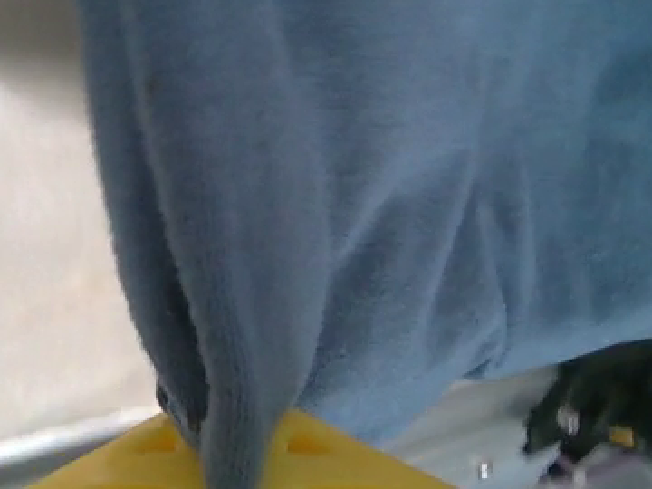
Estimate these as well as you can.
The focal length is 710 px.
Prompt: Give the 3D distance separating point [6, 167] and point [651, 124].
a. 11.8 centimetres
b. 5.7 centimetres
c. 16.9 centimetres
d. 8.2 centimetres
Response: c. 16.9 centimetres

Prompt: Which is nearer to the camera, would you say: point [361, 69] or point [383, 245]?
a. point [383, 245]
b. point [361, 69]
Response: b. point [361, 69]

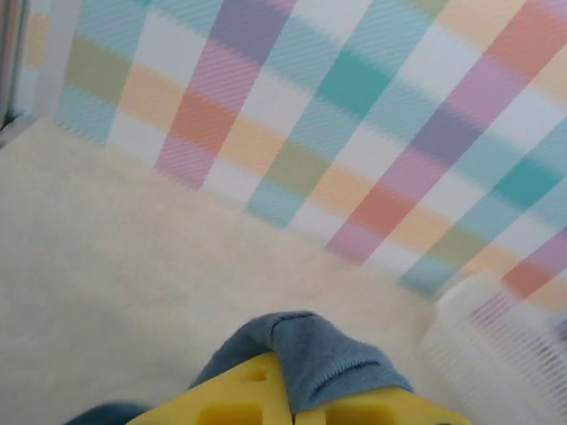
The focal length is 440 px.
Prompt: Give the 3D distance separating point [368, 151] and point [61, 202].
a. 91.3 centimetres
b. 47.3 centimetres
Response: b. 47.3 centimetres

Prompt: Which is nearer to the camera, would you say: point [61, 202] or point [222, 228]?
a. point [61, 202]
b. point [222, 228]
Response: a. point [61, 202]

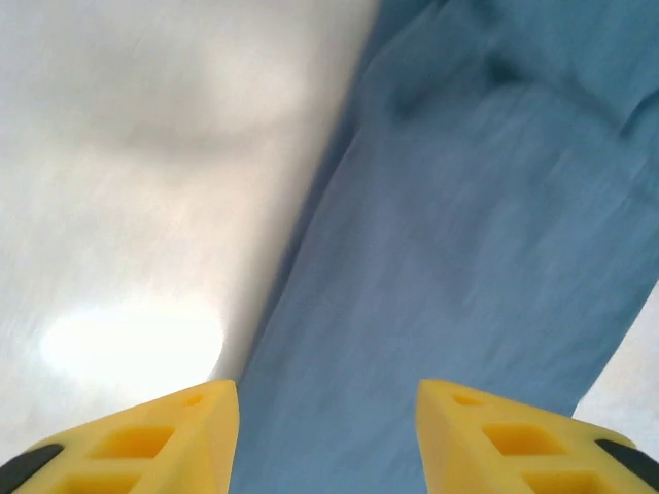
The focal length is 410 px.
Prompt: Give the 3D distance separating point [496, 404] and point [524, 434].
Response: 0.6 centimetres

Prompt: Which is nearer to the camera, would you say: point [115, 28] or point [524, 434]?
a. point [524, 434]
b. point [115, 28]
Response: a. point [524, 434]

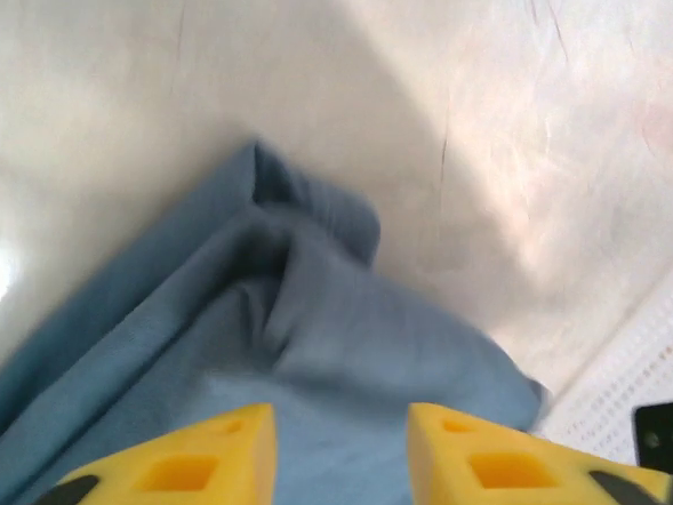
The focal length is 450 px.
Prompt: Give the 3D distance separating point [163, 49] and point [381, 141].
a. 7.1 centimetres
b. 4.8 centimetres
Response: a. 7.1 centimetres

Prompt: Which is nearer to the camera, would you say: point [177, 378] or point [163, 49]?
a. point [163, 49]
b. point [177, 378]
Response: a. point [163, 49]

